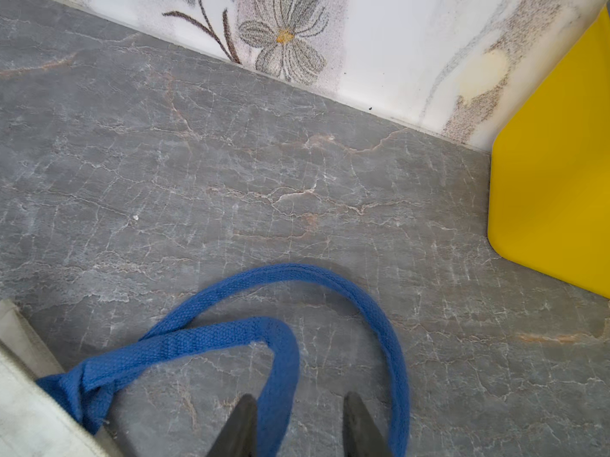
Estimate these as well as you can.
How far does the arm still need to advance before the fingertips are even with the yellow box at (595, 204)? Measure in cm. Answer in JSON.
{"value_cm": 11.4}

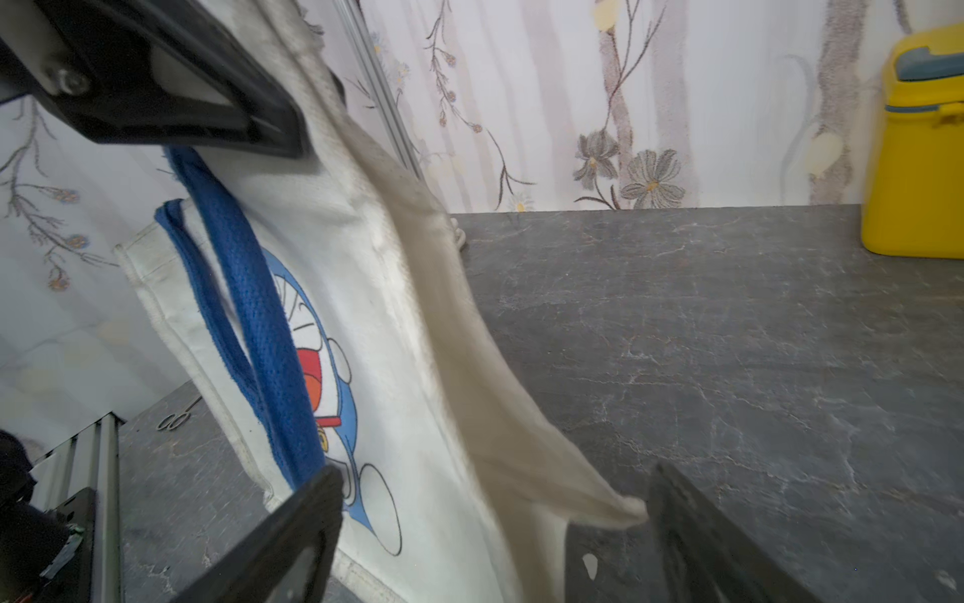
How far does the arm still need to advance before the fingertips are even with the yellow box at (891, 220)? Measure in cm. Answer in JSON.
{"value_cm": 24.9}

